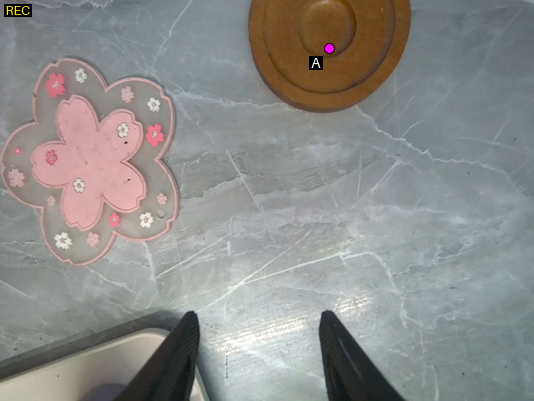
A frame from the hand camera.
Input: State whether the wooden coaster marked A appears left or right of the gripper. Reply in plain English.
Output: That's right.
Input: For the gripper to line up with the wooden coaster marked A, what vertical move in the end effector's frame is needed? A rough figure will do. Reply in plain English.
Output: The wooden coaster marked A is 102 mm up.
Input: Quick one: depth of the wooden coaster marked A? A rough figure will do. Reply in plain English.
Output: About 161 mm.
